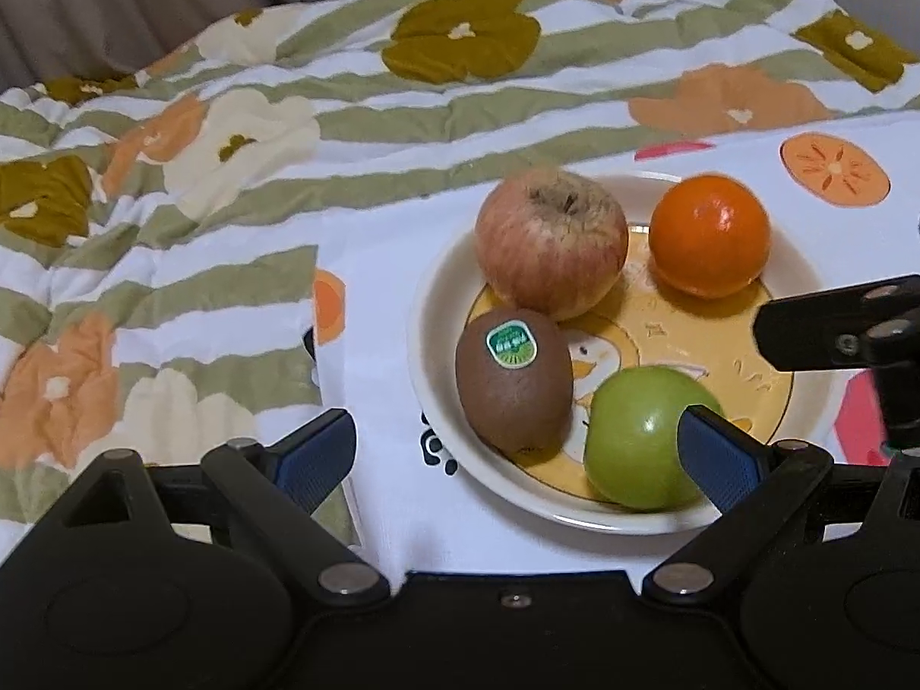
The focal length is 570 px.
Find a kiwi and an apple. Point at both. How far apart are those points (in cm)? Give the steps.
Kiwi: pixel (510, 358), depth ≈ 22.1 cm
Apple: pixel (548, 228), depth ≈ 23.4 cm
Difference in the image plane ≈ 5.4 cm
Depth difference = 23.4 - 22.1 = 1.3 cm
Distance = sqrt(difference in the image plane^2 + depth difference^2) = sqrt(5.4^2 + 1.3^2) = 5.6 cm
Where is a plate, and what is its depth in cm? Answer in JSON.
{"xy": [641, 324], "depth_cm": 27.3}
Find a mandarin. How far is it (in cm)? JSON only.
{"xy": [709, 231], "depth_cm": 24.8}
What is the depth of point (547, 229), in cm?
23.3
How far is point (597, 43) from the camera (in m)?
0.79
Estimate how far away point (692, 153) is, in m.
0.38
